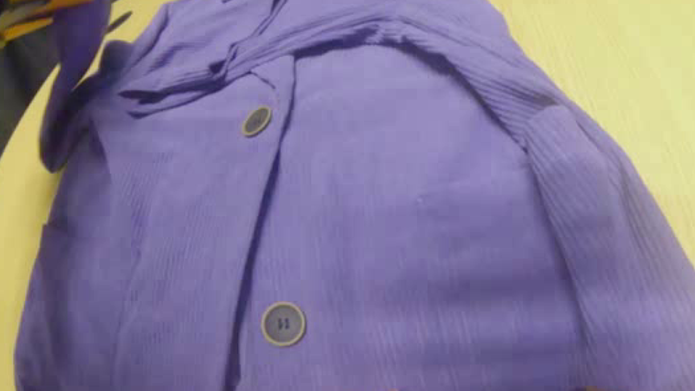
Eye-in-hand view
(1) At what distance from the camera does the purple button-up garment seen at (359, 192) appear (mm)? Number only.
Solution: 182
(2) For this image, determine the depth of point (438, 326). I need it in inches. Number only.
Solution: 5.4
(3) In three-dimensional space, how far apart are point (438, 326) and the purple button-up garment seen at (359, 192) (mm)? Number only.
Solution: 72
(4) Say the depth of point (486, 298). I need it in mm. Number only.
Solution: 137
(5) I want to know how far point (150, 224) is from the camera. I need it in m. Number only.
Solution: 0.213
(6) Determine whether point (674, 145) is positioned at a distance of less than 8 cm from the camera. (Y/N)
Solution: N
